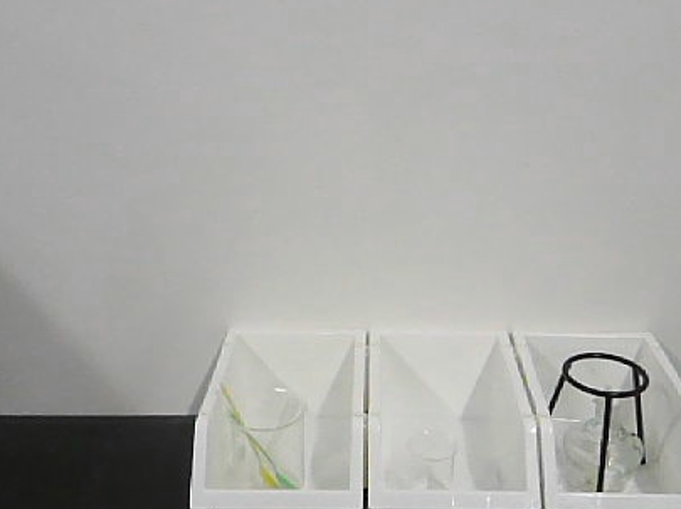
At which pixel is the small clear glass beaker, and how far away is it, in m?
(429, 461), 0.866 m
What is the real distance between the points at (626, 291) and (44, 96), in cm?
63.7
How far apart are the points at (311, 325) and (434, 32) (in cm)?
33.4
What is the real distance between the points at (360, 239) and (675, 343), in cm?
37.5
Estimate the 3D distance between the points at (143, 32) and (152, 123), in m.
0.086
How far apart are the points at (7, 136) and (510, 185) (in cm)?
51.6
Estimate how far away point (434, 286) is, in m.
0.899
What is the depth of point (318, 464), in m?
0.879
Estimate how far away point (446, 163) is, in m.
0.844
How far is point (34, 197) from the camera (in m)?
0.869
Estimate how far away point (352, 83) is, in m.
0.814
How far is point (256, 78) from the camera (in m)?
0.811
